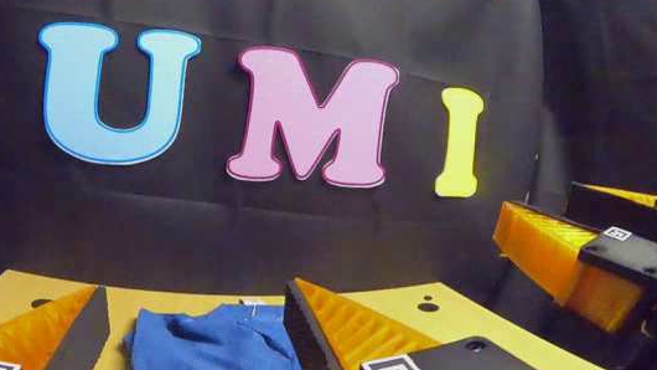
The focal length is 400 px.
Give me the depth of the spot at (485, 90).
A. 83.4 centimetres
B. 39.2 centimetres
A
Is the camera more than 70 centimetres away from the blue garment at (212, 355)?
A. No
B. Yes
A
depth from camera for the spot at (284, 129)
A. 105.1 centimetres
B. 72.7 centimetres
B
